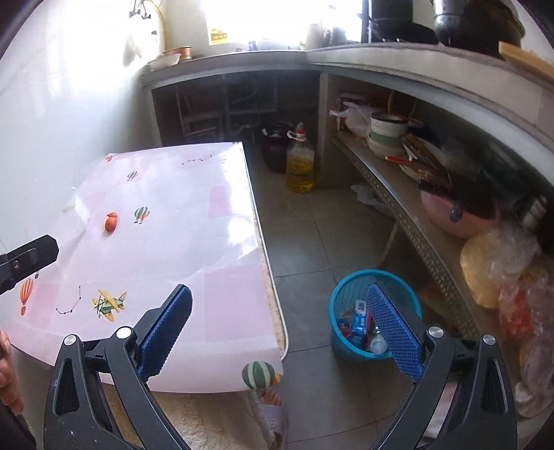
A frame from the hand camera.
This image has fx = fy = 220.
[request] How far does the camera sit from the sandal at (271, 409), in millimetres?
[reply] Approximately 402 mm.
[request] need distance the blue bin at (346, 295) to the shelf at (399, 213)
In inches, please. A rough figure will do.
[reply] Approximately 11 in.
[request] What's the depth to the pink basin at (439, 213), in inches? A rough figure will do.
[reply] Approximately 17 in.
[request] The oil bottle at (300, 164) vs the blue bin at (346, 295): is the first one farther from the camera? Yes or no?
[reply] Yes.
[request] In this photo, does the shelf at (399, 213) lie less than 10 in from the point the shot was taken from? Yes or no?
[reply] No.
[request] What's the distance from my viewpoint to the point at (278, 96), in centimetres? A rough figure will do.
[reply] Approximately 130 cm.
